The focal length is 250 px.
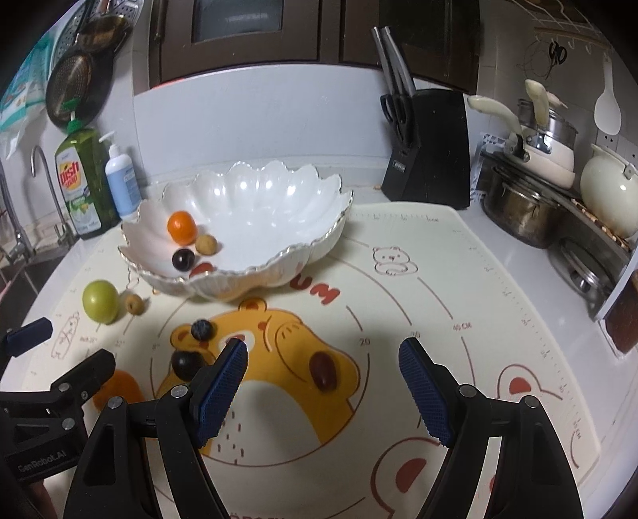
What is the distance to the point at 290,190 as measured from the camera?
352 millimetres

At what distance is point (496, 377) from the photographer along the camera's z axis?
6.70 inches

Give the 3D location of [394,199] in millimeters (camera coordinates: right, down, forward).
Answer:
(130, -135, 417)

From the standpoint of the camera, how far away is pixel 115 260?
28.1 cm

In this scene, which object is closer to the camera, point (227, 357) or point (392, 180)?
point (227, 357)

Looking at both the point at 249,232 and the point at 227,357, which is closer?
the point at 227,357

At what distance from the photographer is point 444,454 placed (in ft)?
0.412

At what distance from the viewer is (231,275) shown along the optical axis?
0.167 m

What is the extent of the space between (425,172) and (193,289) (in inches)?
15.01

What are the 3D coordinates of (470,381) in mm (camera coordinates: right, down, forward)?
(129, 92, 171)

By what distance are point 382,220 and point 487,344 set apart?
0.793 ft

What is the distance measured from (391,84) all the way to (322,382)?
441 millimetres

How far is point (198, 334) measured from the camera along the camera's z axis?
189 mm

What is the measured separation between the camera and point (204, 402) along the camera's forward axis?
67 mm

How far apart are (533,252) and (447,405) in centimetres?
46.6

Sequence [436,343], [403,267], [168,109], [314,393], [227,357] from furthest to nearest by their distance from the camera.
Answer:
[168,109]
[403,267]
[436,343]
[314,393]
[227,357]

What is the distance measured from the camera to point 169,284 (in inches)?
6.71
